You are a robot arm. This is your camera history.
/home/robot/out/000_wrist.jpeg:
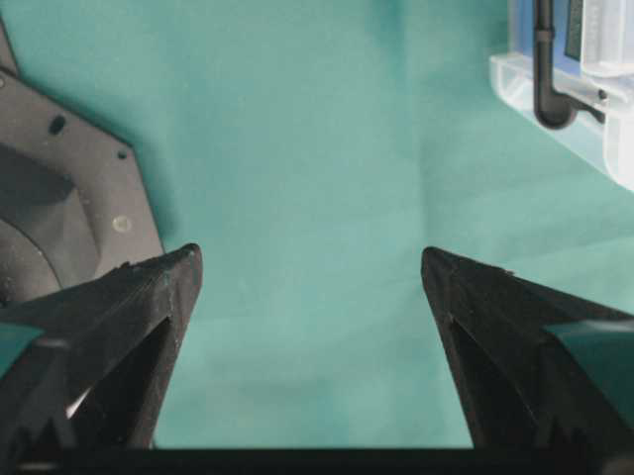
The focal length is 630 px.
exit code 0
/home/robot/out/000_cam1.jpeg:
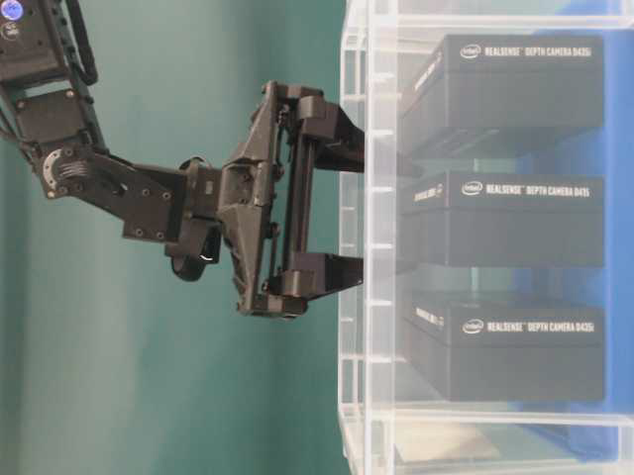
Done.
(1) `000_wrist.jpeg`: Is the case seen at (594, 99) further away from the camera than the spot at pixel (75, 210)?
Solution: No
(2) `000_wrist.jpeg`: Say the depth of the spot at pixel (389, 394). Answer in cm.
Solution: 51.3 centimetres
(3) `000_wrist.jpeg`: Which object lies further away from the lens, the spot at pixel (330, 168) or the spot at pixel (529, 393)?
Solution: The spot at pixel (330, 168)
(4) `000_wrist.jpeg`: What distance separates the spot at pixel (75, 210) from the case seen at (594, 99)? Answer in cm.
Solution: 30.6 centimetres
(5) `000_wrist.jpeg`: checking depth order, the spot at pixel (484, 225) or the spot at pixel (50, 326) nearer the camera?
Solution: The spot at pixel (50, 326)
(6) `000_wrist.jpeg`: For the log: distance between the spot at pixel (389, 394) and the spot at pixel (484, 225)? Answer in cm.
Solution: 16.2 centimetres
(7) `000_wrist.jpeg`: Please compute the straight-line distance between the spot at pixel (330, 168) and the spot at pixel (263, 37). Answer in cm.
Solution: 9.5 centimetres
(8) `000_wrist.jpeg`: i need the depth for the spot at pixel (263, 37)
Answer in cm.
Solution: 37.7 centimetres
